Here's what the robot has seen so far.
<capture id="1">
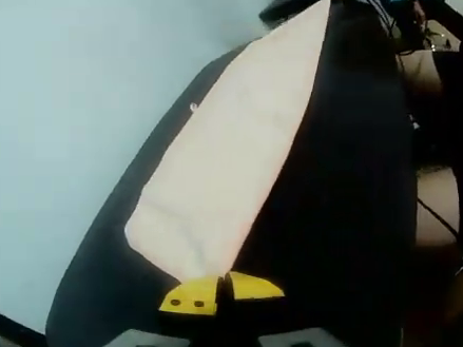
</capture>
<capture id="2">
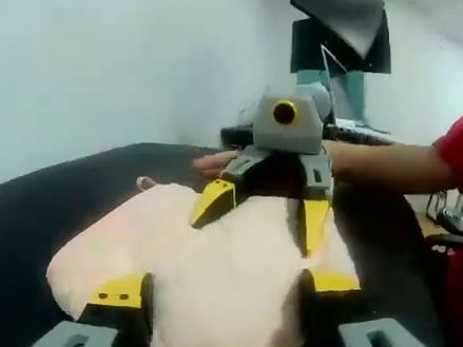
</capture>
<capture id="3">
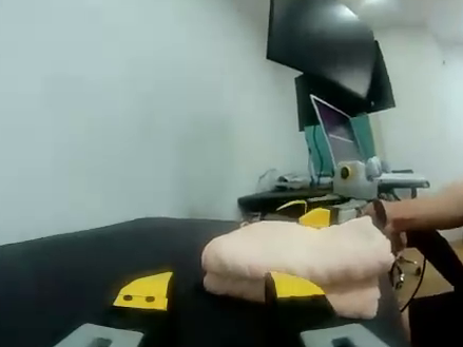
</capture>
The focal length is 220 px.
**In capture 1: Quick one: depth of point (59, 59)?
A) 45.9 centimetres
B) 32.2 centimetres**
A

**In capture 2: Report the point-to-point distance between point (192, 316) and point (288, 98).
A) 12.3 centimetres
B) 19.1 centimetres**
B

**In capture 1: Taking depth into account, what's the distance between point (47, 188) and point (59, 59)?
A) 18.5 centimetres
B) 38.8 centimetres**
B

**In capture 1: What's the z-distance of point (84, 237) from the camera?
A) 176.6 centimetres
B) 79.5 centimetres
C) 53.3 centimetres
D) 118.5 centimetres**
C

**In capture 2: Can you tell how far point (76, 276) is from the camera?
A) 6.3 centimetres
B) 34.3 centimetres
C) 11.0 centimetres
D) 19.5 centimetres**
C

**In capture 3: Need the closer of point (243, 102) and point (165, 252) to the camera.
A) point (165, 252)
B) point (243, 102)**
A

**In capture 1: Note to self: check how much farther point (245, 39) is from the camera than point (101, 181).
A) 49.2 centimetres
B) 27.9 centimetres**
A

